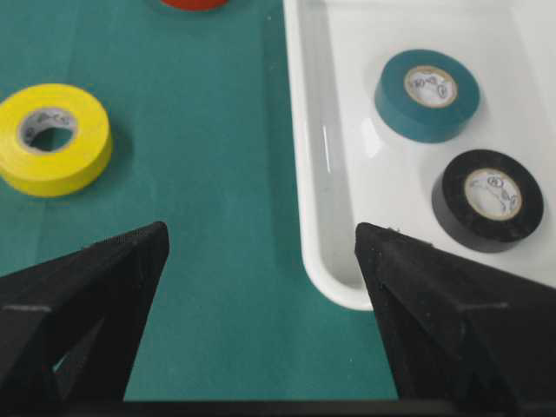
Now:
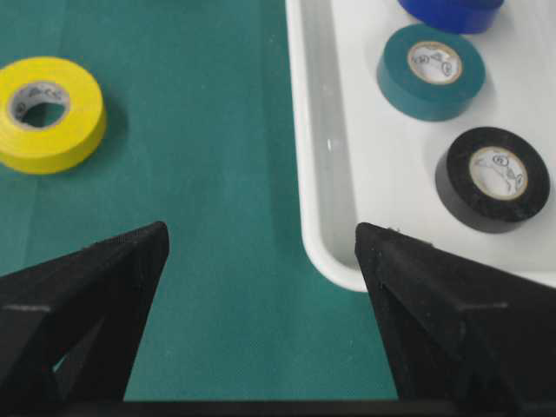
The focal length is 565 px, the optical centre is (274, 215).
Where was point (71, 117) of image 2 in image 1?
[78, 141]
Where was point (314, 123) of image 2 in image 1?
[313, 146]
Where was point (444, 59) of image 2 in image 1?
[439, 82]
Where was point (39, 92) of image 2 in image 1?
[48, 118]
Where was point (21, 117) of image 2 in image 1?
[29, 141]
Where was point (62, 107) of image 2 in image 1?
[70, 131]
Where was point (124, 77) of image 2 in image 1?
[129, 102]
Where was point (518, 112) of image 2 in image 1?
[512, 134]
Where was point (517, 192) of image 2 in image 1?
[511, 212]
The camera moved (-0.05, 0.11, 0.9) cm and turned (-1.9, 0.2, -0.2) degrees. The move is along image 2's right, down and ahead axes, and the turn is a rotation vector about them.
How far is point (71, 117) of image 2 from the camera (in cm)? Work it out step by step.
In image 1: (78, 141)
Lens distortion: small
Without the rotation = (78, 141) rotated by (1.9, -0.2, 0.2) degrees = (75, 121)
Shift in x = 75 - 71 = 4 px, too small to triangulate
Depth by eye ~ 32.2 cm
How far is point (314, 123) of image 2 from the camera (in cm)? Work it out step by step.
In image 1: (313, 146)
Lens distortion: small
Without the rotation = (313, 146) rotated by (1.9, -0.2, 0.2) degrees = (311, 127)
Shift in y = 127 - 123 = 4 px, too small to triangulate
Depth by eye ~ 32.2 cm
